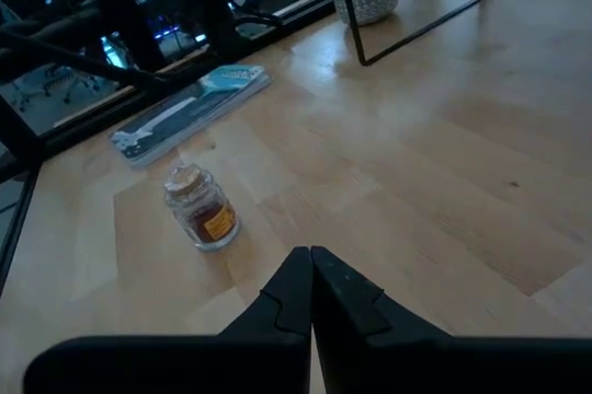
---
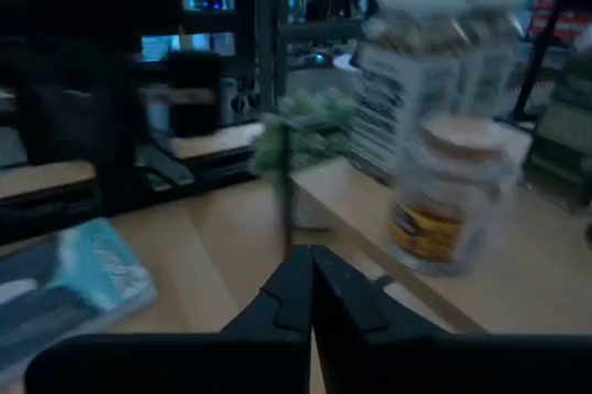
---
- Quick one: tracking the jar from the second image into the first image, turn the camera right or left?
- left
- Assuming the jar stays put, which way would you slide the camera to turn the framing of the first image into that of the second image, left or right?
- left
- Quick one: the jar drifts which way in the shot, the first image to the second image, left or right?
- right
